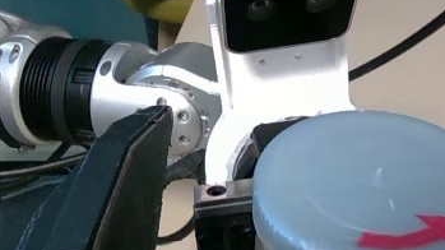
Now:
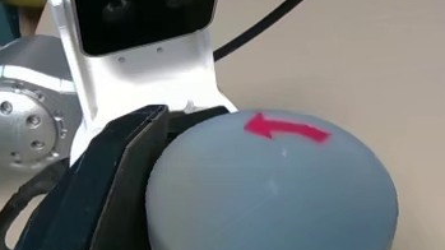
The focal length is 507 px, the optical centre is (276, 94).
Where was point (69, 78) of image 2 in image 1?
[215, 80]
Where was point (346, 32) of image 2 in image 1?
out of view
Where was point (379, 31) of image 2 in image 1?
out of view
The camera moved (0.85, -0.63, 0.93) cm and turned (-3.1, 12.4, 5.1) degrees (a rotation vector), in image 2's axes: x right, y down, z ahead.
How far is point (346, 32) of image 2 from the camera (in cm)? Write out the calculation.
Same point in image 1: out of view, so can't triangulate
Depth ~ 54.4 cm
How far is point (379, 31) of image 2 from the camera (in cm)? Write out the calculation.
Same point in image 1: out of view, so can't triangulate
Depth ~ 55.0 cm
